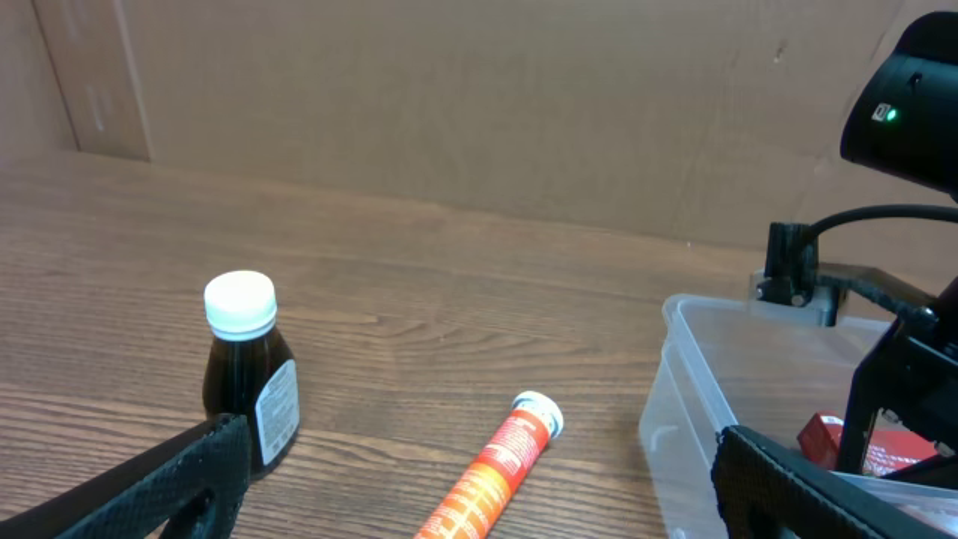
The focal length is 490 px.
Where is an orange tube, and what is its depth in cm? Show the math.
Pixel: (467, 514)
Edge pixels: (473, 461), (514, 491)
Apparent span = sqrt((514 - 473)^2 + (491 - 461)^2) = 51 px
True span ≈ 2.6 cm
Depth = focal length * true span / apparent span = 490 * 2.6 / 51 = 25.0 cm
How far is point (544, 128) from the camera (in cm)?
56.4
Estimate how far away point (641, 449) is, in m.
0.314
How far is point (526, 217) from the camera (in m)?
0.614
